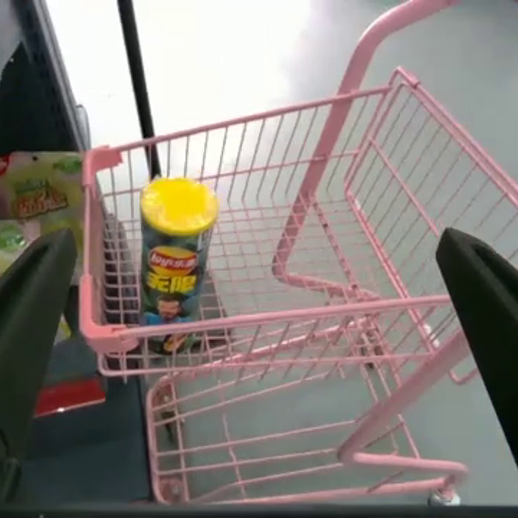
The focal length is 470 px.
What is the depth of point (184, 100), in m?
2.14
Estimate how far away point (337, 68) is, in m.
2.31
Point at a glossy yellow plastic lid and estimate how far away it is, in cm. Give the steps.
Position in the image: (177, 199)
Opposite edges: (141, 207), (217, 207)
Size in the image = 217 - 141 = 76 px
Actual size ≈ 6.6 cm
Depth = focal length · actual size / size in the image = 470 · 6.6 / 76 = 40.8 cm
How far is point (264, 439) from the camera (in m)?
1.09
